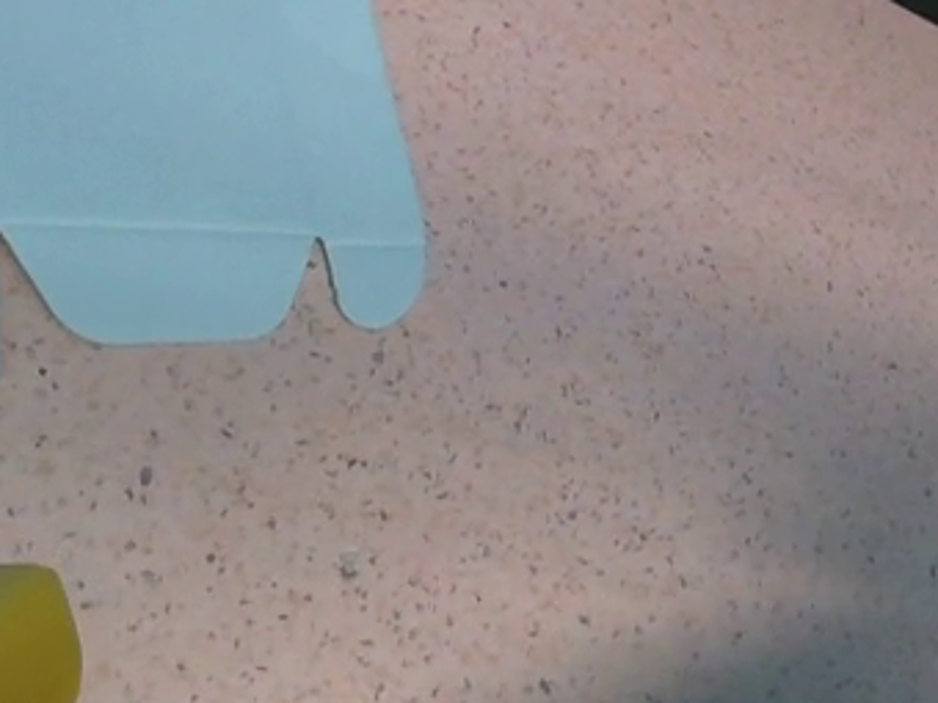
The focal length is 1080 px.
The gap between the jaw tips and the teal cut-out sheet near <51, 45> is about 13.0in.
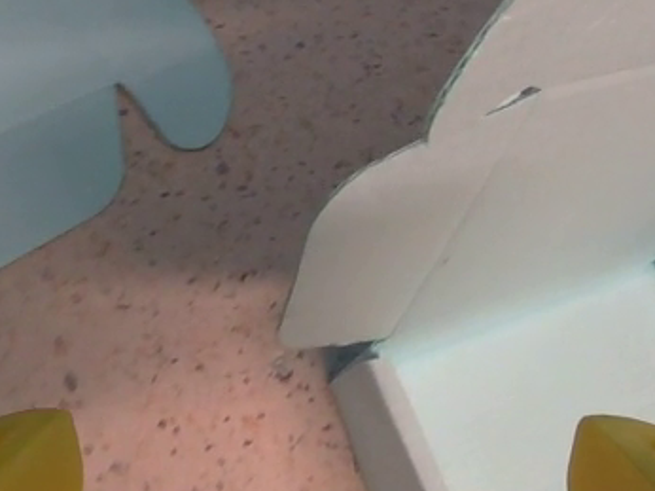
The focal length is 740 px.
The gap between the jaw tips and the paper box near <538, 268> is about 5.5in.
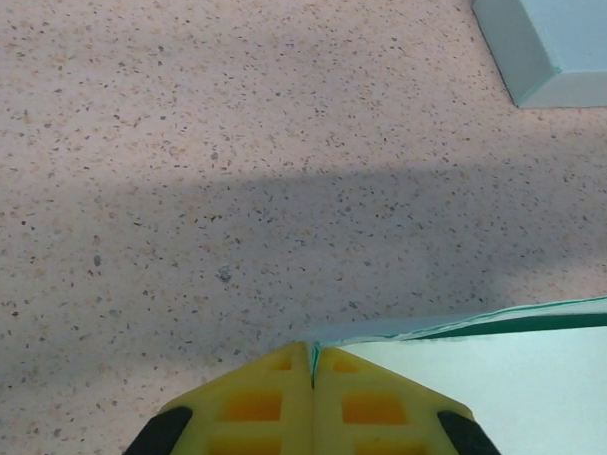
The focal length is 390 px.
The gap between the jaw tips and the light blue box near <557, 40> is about 11.8in.
